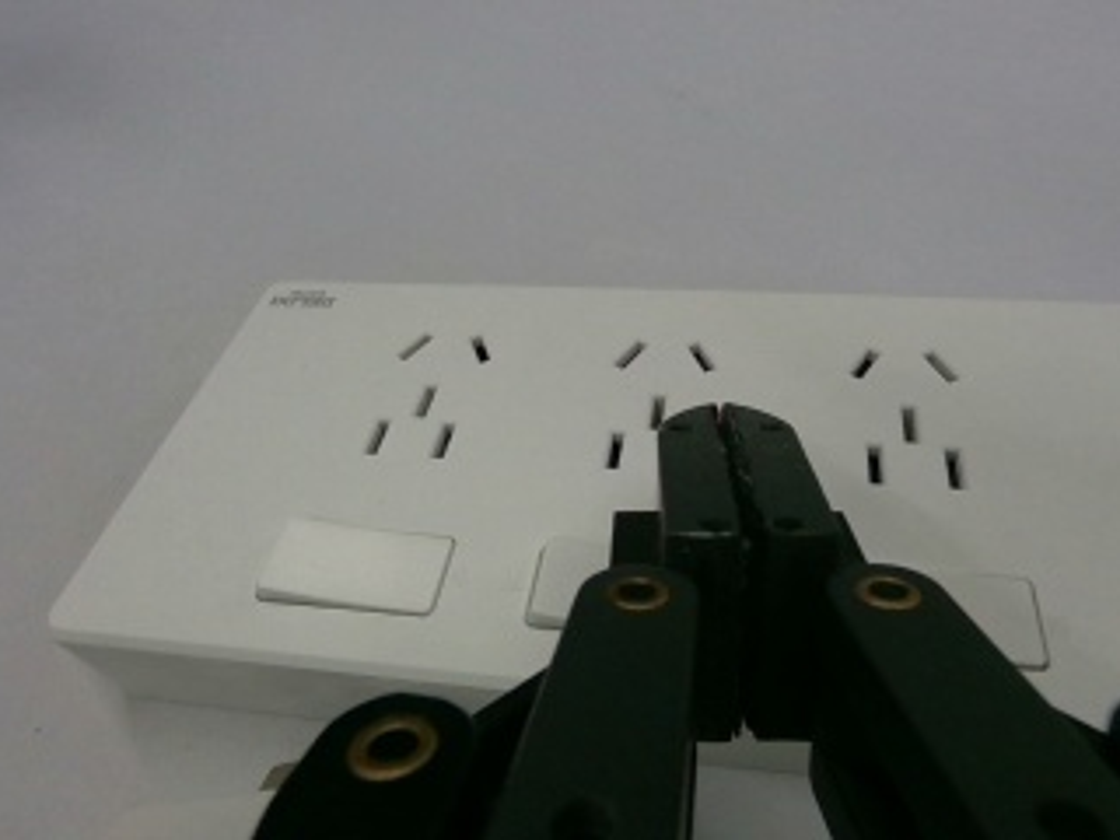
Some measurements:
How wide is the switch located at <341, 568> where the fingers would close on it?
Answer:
1.3 cm
